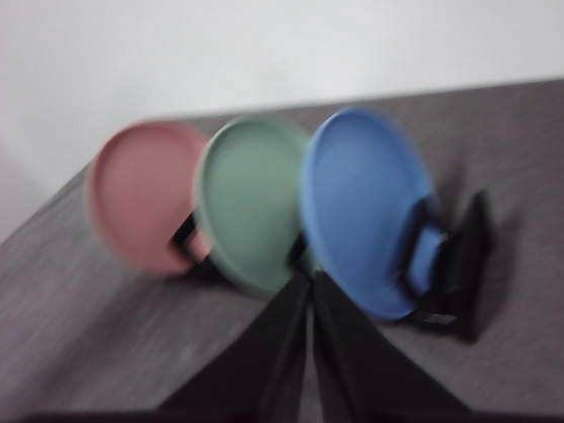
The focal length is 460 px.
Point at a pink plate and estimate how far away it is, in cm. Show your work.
Location: (140, 176)
Edges: (133, 266), (151, 122)
Size in the image = sqrt((151 - 133)**2 + (266 - 122)**2) = 145 px
True size ~ 18.1 cm
Distance from the camera = focal length * true size / size in the image = 460 * 18.1 / 145 = 57.4 cm
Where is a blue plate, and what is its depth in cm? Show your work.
Location: (364, 183)
Edges: (352, 108), (386, 319)
Size in the image = sqrt((386 - 352)**2 + (319 - 108)**2) = 214 px
True size ~ 19.2 cm
Distance from the camera = focal length * true size / size in the image = 460 * 19.2 / 214 = 41.3 cm
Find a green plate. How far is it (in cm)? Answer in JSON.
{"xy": [249, 169], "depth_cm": 49.7}
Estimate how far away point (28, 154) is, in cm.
150.0
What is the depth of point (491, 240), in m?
0.471
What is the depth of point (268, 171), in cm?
51.6
